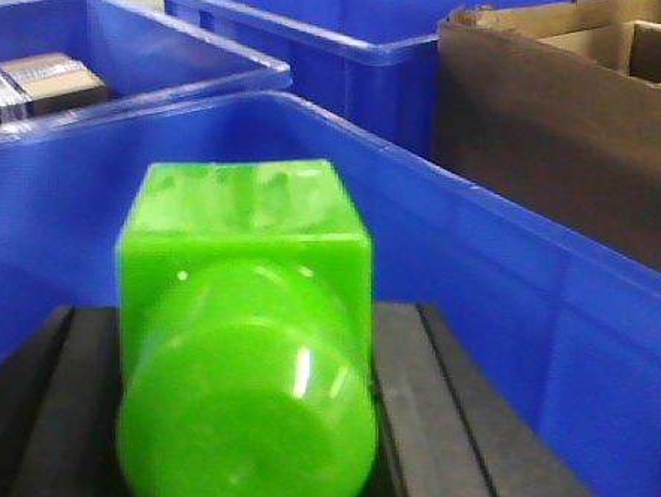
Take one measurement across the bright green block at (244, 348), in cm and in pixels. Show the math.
Physical span ≈ 3.1 cm
Endpoints: (120, 348), (371, 348)
Apparent span = 371 - 120 = 251 px
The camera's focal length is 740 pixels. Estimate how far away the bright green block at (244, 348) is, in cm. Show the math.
Distance from the camera = focal length * physical span / apparent span = 740 * 3.1 / 251 = 9.1 cm
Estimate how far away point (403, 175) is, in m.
0.445
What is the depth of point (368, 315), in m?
0.093
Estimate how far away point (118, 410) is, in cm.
8.8
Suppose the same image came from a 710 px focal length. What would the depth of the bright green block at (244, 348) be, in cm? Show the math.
Distance from the camera = focal length * physical span / apparent span = 710 * 3.1 / 251 = 8.8 cm
